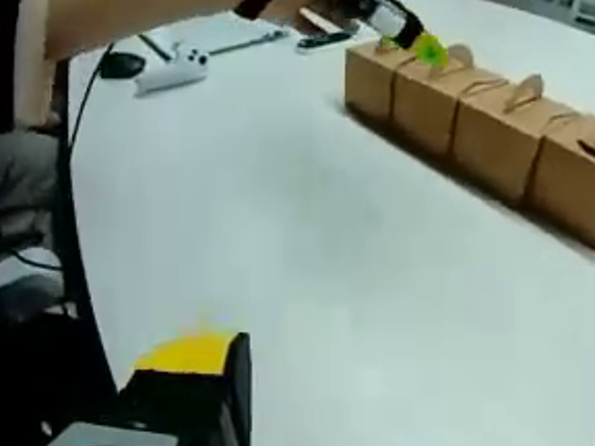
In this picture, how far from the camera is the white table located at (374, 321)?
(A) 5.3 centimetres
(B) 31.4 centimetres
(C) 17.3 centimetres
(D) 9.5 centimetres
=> (B)
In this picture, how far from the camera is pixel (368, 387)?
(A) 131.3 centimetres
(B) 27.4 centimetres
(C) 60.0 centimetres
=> (B)
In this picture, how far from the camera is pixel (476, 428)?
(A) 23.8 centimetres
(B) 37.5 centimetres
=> (A)
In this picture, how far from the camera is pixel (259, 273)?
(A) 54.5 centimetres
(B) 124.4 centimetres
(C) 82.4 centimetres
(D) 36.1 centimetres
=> (D)
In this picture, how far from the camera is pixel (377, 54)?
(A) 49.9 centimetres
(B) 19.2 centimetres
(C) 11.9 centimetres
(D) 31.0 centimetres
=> (A)
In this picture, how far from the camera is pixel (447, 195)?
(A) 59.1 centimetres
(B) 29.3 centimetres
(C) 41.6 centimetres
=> (C)
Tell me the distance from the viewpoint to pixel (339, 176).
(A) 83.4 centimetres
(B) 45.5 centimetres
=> (B)
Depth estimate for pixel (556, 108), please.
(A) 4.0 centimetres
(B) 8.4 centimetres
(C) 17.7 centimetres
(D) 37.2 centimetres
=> (D)
